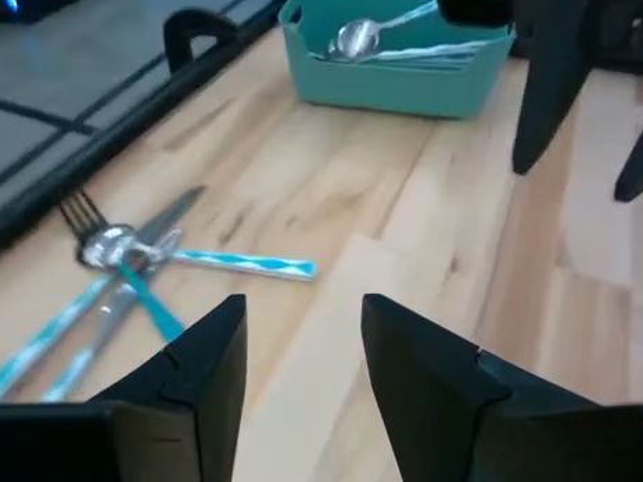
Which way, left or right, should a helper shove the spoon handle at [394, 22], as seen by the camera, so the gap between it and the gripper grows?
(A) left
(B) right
(B) right
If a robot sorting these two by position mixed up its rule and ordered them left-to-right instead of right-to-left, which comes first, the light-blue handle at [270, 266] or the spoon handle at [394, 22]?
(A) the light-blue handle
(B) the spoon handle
(A) the light-blue handle
